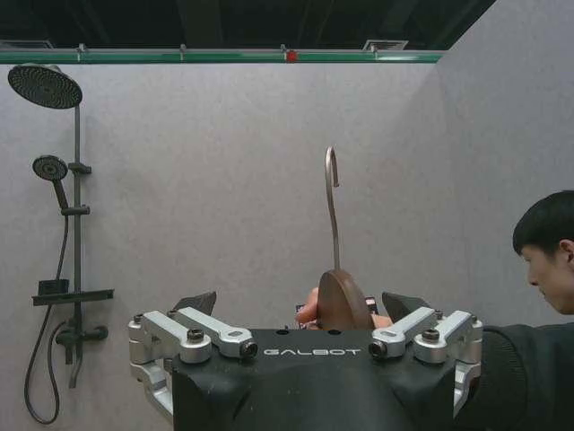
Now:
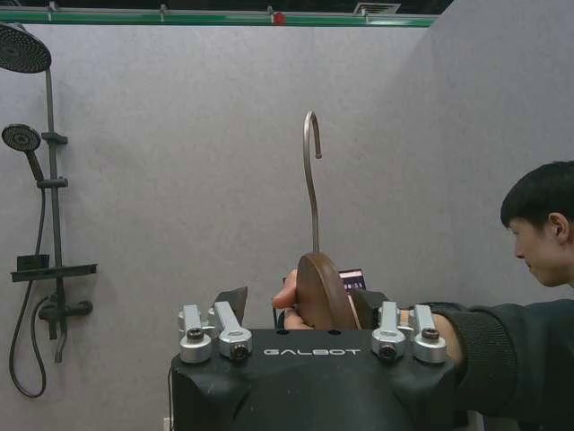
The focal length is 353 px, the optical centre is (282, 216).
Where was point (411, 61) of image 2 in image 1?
[419, 94]
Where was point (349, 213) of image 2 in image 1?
[361, 241]
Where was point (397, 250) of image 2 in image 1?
[410, 279]
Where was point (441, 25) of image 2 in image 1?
[448, 60]
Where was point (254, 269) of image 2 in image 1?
[267, 297]
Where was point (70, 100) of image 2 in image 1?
[95, 132]
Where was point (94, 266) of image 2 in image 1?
[111, 291]
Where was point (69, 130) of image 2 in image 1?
[94, 161]
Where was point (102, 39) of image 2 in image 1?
[128, 77]
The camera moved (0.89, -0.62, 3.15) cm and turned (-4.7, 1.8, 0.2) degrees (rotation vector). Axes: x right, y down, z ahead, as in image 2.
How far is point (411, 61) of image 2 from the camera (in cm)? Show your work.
Match in image 1: (419, 94)
Lens distortion: small
Without the rotation = (419, 94) rotated by (4.7, -1.8, -0.2) degrees = (410, 62)
Parallax in x = 410 − 411 = -1 px, too small to triangulate
Depth by eye ≈ 179.8 cm
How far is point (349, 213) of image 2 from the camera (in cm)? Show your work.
Match in image 1: (361, 241)
Lens distortion: small
Without the rotation = (361, 241) rotated by (4.7, -1.8, -0.2) degrees = (349, 212)
Parallax in y = 212 − 213 = -1 px, too small to triangulate
Depth by eye ≈ 169.2 cm
